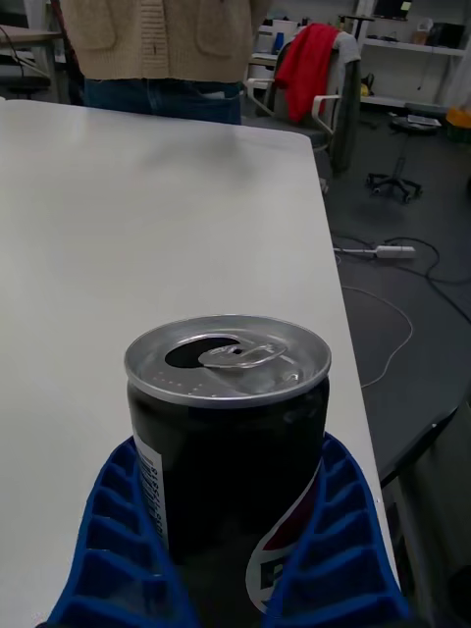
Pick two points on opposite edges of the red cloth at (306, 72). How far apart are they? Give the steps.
Actual size ≈ 28.3 cm
Opposite edges: (280, 67), (326, 77)
Size in the image = √((326 − 280)² + (77 − 67)²) = 47 px
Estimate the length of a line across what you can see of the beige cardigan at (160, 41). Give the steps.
Actual size ≈ 34.0 cm
Opposite edges: (71, 41), (252, 41)
Size in the image = 252 − 71 = 181 px
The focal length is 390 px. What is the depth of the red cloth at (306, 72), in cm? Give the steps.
Depth = focal length × actual size ÷ size in the image = 390 × 28.3 ÷ 47 = 234.8 cm
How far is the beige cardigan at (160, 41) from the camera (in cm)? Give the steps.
Depth = focal length × actual size ÷ size in the image = 390 × 34.0 ÷ 181 = 73.3 cm
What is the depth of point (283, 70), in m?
2.240
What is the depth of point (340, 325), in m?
0.288
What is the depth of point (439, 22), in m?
3.965
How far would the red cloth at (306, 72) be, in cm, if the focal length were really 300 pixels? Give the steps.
Depth = focal length × actual size ÷ size in the image = 300 × 28.3 ÷ 47 = 180.6 cm
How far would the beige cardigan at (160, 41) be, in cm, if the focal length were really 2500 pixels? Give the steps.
Depth = focal length × actual size ÷ size in the image = 2500 × 34.0 ÷ 181 = 469.6 cm
